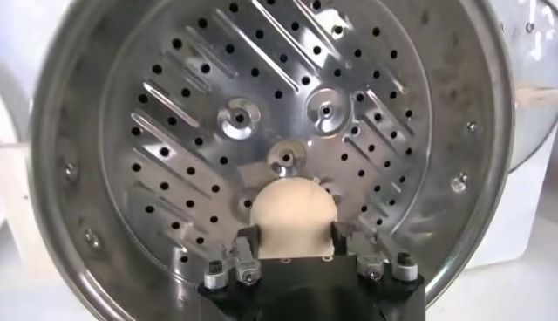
How far is the spot at (218, 123) away from the spot at (3, 228)? Give it in m. Tell me briefly. Answer: Close to 0.340m.
how far away is the spot at (3, 228) from the camera in this shot
Give it in m. Tell me briefly. Answer: Around 0.352m.
Tell me how far into the scene the spot at (218, 123) sits, measured from the camera. Give it in m. Answer in a sentence. Answer: It's roughly 0.223m from the lens.
Between the spot at (121, 16) and the spot at (544, 52), which is nearer the lens? Answer in a sentence. Answer: That's the spot at (121, 16).
